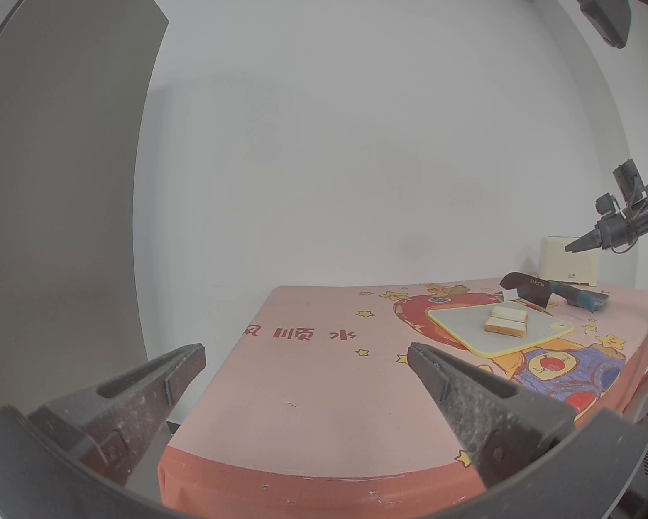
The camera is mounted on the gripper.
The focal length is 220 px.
From where the picture was taken, point column 302, row 323 is about 40.7 cm away.
The straight-line distance between point column 108, row 215 and point column 302, row 323 is 51.2 cm.
The camera sees point column 266, row 370 at a depth of 25.3 cm.
